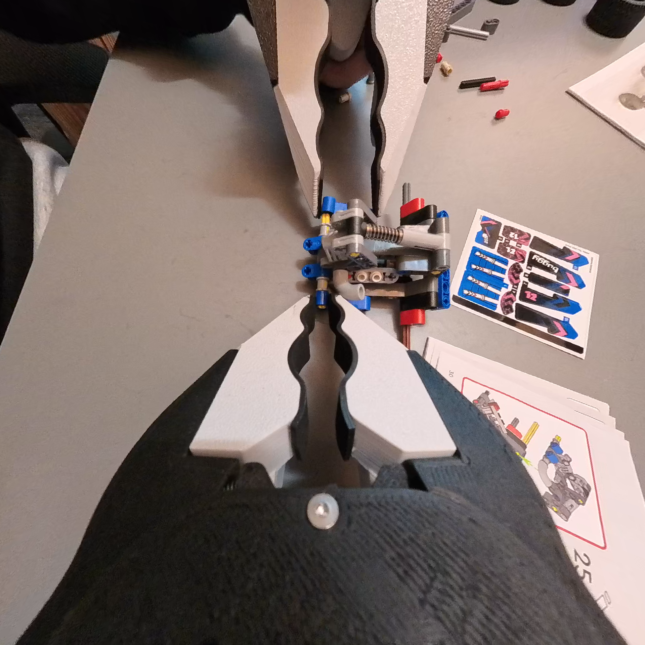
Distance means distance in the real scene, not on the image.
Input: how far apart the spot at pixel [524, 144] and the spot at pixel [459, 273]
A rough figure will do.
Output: 0.14 m
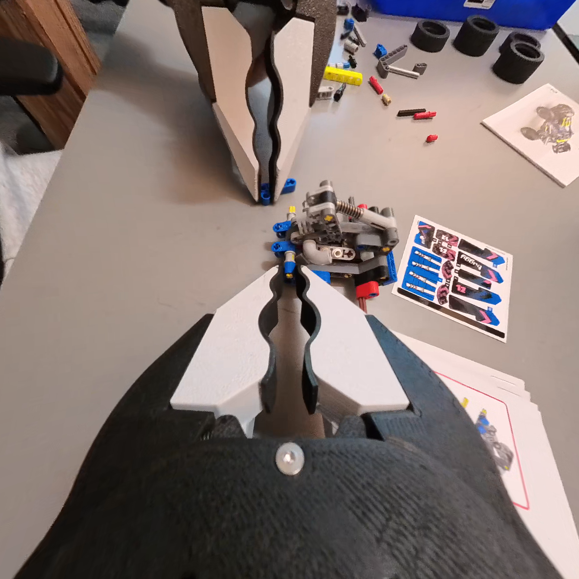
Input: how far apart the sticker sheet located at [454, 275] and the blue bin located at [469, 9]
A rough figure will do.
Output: 0.41 m
